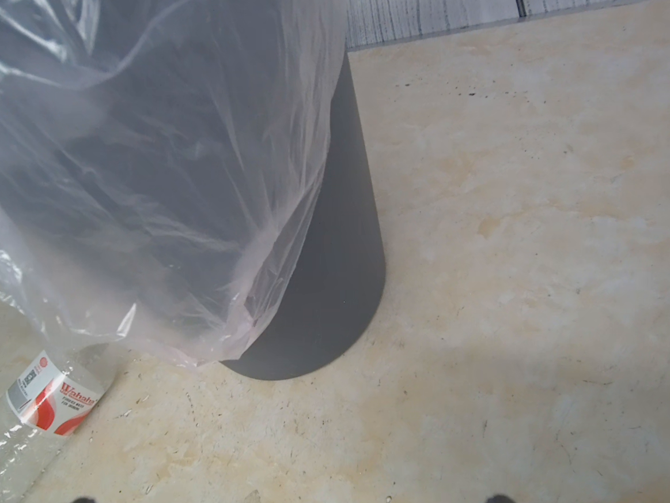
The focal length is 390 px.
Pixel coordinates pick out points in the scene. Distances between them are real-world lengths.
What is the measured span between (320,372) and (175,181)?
22.3 cm

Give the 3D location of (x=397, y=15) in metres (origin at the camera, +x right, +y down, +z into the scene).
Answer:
(0.075, -0.274, 0.519)

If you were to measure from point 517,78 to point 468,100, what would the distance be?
5.1 centimetres

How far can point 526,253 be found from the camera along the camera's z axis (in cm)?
32.3

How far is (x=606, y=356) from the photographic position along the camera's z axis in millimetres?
267

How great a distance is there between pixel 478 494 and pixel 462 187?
0.24 meters

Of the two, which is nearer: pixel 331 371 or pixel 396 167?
pixel 331 371

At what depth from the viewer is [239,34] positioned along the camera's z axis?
11.4 cm

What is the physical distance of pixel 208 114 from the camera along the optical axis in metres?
0.12

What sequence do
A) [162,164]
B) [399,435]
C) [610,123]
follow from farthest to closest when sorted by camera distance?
[610,123] > [399,435] > [162,164]

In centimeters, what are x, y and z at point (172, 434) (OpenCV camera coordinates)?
(-14.0, 14.6, 31.0)

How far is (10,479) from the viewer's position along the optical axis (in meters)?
0.32

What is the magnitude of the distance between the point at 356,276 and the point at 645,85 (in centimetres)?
31.7

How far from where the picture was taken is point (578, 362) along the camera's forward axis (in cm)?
26.9

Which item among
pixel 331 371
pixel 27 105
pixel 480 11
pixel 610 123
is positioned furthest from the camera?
pixel 480 11

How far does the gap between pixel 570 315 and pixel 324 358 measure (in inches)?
6.94

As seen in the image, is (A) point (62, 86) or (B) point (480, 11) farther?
(B) point (480, 11)

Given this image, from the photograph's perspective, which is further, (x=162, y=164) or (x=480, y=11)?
(x=480, y=11)

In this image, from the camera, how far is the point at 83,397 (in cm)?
33.0

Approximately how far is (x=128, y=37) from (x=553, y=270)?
309mm

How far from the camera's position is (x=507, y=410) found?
0.26m

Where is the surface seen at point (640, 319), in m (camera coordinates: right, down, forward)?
(0.199, 0.043, 0.275)

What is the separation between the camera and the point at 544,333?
11.21 inches
